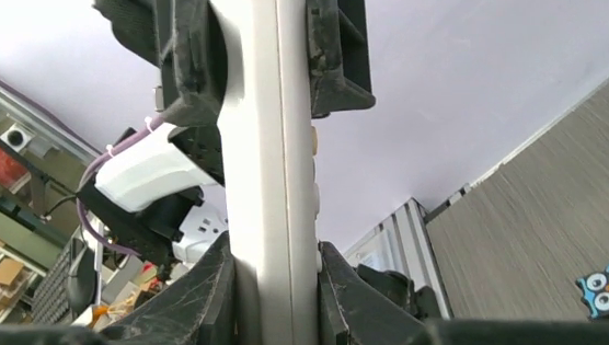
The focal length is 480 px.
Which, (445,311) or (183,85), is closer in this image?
(183,85)

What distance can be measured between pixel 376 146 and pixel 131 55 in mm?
405

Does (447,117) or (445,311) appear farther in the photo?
(447,117)

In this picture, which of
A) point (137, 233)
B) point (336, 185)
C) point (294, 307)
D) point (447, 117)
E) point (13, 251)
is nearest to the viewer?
point (294, 307)

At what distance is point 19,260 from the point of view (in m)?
3.570

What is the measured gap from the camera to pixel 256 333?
0.350 ft

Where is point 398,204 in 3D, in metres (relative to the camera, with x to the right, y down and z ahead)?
(0.164, 0.057, 0.838)

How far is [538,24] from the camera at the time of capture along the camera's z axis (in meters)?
0.679

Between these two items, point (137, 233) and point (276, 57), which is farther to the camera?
point (137, 233)

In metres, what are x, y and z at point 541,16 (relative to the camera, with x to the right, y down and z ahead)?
(0.328, -0.215, 0.675)

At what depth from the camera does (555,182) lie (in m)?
0.591

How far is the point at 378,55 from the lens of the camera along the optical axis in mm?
707

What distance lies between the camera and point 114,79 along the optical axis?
0.732 meters

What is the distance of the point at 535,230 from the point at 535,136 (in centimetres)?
24.6

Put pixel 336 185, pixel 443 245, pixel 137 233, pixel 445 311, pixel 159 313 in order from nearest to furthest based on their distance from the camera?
1. pixel 159 313
2. pixel 137 233
3. pixel 445 311
4. pixel 443 245
5. pixel 336 185

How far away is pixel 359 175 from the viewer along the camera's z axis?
31.89 inches

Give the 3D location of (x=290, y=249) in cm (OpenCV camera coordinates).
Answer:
(-0.3, 1.7, 10.5)

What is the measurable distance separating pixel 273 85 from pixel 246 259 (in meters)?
0.039

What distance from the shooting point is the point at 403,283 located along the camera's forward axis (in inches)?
20.67

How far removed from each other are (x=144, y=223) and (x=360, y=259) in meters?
0.447

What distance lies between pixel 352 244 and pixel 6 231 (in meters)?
3.731

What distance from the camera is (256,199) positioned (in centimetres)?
10.4
